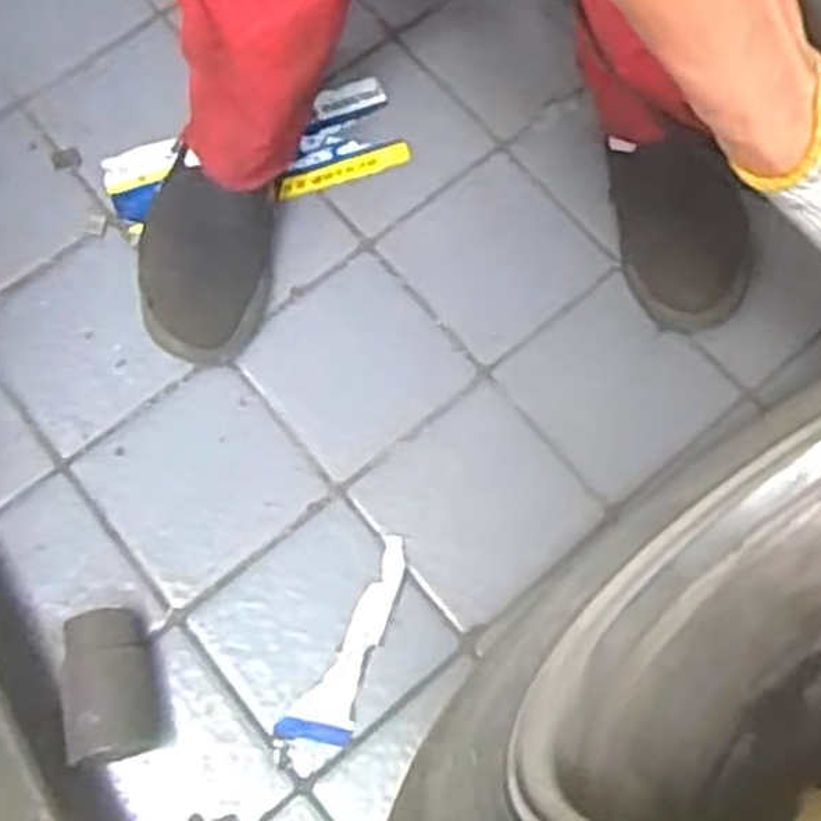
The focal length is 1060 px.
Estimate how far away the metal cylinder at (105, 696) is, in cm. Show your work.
Edge pixels: (103, 606), (117, 760)
Physical span ≈ 10.9 cm
Apparent span = √((117 - 103)² + (760 - 606)²) = 155 px
Depth = focal length · physical span / apparent span = 1060 · 10.9 / 155 = 74.5 cm
